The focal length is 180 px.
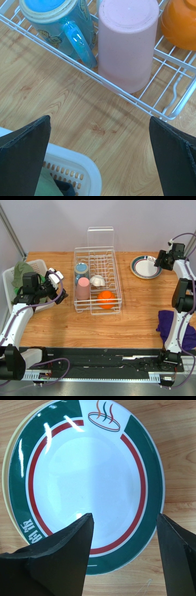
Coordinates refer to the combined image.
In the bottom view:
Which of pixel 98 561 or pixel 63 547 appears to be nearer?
pixel 63 547

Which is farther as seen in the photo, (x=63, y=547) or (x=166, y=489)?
(x=166, y=489)

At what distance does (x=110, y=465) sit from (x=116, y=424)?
0.04m

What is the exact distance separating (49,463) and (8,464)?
5.3 cm

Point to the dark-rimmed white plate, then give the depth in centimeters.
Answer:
(87, 485), 21.6 centimeters

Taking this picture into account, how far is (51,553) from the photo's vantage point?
0.236 ft

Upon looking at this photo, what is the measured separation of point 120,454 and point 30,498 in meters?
0.14

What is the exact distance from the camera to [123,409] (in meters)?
0.17

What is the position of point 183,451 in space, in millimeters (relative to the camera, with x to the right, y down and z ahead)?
(94, -52, 182)

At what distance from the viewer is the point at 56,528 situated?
9.43 inches

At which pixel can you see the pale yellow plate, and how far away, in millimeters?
(5, 473), 245 millimeters

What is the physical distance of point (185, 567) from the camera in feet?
0.23

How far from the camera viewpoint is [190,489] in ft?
0.60

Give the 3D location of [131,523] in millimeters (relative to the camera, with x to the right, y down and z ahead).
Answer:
(37, 28, 191)

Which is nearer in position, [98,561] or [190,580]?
[190,580]

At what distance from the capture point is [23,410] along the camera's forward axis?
26.0cm

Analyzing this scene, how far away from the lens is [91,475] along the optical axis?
212mm

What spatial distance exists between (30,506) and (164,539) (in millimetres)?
192

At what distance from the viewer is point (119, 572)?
0.758 feet
